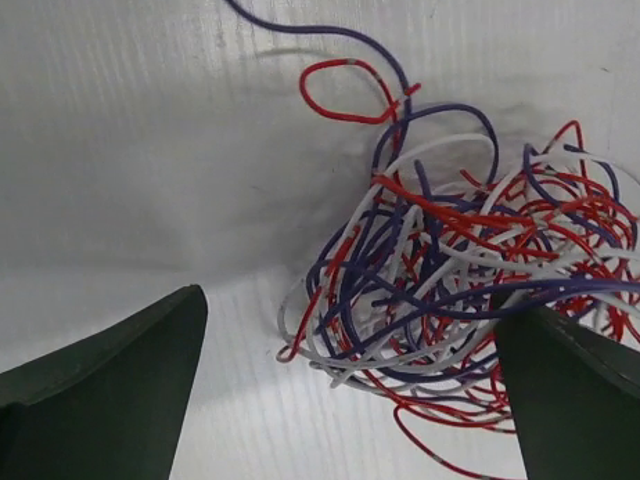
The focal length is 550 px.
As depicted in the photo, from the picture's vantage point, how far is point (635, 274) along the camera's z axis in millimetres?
218

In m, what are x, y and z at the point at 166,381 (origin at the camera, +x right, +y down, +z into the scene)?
(-0.035, 0.032, 0.123)

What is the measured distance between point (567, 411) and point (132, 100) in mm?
123

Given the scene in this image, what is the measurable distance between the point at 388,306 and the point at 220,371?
5.9 centimetres

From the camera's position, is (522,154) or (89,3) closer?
(89,3)

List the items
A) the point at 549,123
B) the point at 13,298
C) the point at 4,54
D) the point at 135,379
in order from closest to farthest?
1. the point at 135,379
2. the point at 4,54
3. the point at 13,298
4. the point at 549,123

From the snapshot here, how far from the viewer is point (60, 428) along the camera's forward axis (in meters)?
0.081

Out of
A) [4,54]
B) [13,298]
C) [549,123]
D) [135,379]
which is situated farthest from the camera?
[549,123]

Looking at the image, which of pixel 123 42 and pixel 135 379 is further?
pixel 123 42

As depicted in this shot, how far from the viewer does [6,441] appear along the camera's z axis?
0.069 meters

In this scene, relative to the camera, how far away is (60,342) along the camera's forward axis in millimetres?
159

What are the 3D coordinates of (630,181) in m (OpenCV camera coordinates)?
(0.118, -0.022, 0.202)

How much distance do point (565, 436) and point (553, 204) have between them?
91mm

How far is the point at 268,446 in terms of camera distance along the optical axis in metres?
0.196

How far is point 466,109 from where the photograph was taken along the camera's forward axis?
0.169m

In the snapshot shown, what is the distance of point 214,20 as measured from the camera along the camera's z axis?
0.139 metres

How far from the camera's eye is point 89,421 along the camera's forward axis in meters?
0.089

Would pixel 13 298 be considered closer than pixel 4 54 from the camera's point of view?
No

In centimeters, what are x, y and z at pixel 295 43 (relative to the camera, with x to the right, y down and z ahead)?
(-0.7, -5.3, 14.7)

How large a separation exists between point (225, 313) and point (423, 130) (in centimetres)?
8.4

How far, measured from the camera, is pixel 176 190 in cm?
15.2

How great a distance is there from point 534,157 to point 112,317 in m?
0.143

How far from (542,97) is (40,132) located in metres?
0.149
